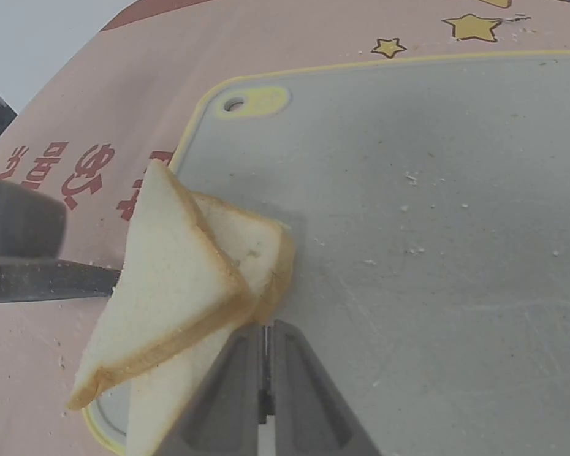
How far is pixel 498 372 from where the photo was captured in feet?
0.27

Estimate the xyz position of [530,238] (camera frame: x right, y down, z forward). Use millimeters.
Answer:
(86, 7, 98)

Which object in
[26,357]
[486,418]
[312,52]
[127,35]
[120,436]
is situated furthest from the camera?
[127,35]

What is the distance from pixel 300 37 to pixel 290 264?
17.4cm

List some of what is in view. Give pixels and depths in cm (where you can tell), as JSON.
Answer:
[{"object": "bread", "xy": [173, 284]}, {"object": "cutting board", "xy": [491, 244], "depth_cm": 10.2}]

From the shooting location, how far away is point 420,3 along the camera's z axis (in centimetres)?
18.7

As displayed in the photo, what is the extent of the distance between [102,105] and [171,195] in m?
0.20

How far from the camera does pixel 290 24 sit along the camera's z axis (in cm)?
21.5

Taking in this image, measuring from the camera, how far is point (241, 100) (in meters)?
0.18

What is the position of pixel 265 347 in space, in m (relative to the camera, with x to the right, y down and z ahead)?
(-0.005, 0.032, 0.084)

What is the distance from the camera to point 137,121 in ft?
0.67

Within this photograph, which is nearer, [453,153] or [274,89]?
[453,153]

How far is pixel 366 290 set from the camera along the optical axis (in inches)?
4.26

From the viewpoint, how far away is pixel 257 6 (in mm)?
252

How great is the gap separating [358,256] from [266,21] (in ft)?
0.72

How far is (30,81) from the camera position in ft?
2.29

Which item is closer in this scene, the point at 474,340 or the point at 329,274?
the point at 474,340

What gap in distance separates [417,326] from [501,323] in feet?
0.09
